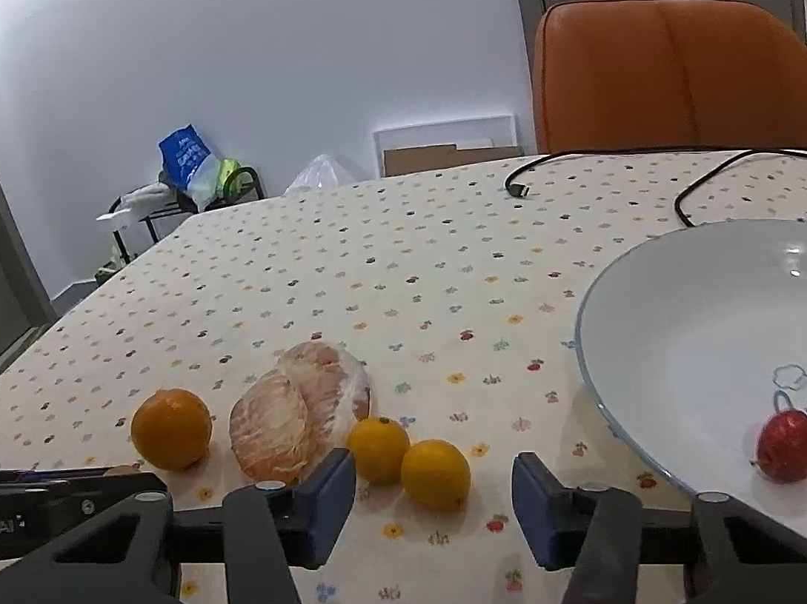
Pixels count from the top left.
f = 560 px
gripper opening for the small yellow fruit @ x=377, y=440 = 2.2 centimetres.
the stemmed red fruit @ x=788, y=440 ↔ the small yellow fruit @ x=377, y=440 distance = 14.6 centimetres.
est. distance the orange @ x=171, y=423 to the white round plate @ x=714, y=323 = 24.9 centimetres.
